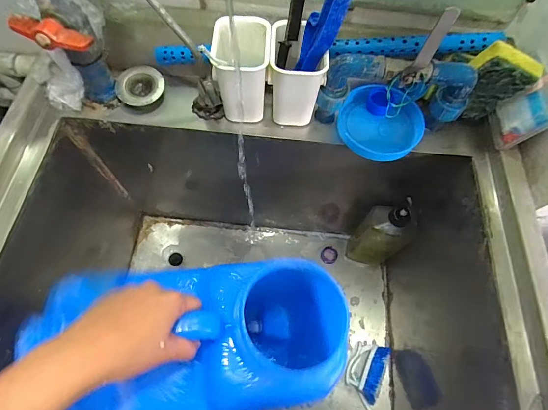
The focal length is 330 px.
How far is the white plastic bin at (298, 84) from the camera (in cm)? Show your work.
Opposite edges: (303, 20), (294, 126)
Real size ≈ 14.7 cm
Size in pixels = √((303 - 294)² + (126 - 20)²) = 106 px
Distance = focal length × real size / size in pixels = 330 × 14.7 / 106 = 45.8 cm
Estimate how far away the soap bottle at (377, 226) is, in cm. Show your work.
Opposite edges: (410, 197), (359, 262)
Real size ≈ 17.0 cm
Size in pixels = √((410 - 359)² + (262 - 197)²) = 83 px
Distance = focal length × real size / size in pixels = 330 × 17.0 / 83 = 67.6 cm
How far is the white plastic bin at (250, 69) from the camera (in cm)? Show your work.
Opposite edges: (242, 15), (235, 122)
Real size ≈ 14.5 cm
Size in pixels = √((242 - 235)² + (122 - 15)²) = 107 px
Distance = focal length × real size / size in pixels = 330 × 14.5 / 107 = 44.7 cm
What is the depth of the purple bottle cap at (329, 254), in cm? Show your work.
Opposite edges: (329, 246), (329, 264)
Real size ≈ 4.5 cm
Size in pixels = 264 - 246 = 18 px
Distance = focal length × real size / size in pixels = 330 × 4.5 / 18 = 82.5 cm
